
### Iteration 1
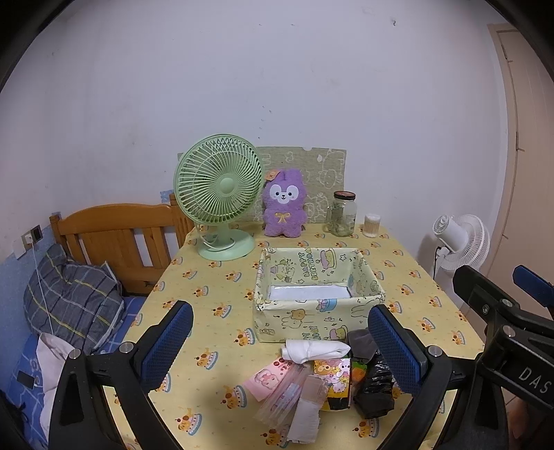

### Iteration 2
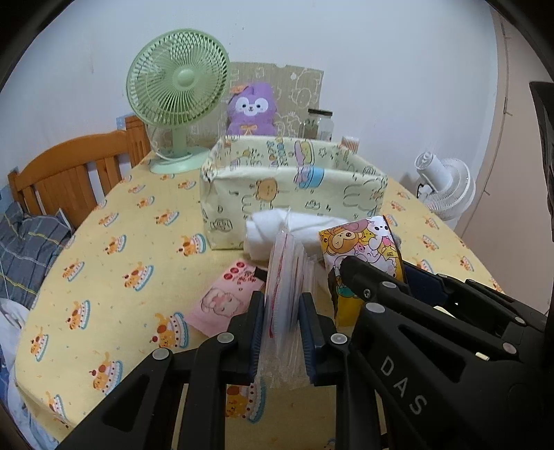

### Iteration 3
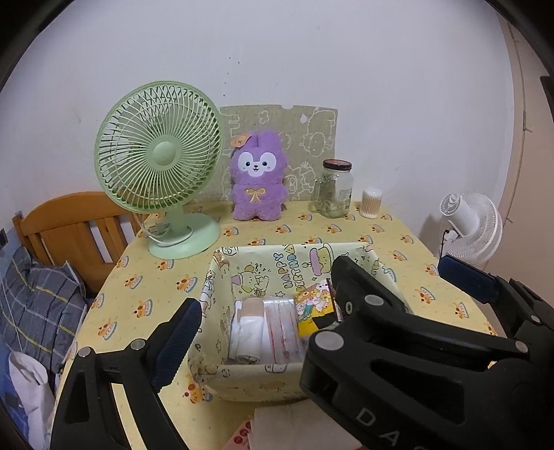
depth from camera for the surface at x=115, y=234 approx. 22.3 inches
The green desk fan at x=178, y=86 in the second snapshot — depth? approx. 10.9 inches
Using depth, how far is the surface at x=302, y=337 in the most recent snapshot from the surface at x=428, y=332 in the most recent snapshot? approx. 7.3 inches
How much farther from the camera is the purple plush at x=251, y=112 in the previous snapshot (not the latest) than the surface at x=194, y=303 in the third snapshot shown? 15.5 inches
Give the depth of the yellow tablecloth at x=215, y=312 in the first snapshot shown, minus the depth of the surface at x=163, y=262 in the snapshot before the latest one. 6.9 inches
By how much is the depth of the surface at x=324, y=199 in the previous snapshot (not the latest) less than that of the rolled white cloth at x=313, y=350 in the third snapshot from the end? 1.5 inches
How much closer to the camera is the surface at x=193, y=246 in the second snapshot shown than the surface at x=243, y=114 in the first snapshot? 14.5 inches
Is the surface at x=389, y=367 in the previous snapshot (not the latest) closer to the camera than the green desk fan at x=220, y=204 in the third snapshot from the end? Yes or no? yes
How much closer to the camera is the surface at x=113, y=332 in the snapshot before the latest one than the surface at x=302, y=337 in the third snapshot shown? 3.2 inches
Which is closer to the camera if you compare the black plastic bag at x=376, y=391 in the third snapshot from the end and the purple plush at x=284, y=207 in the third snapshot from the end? the black plastic bag
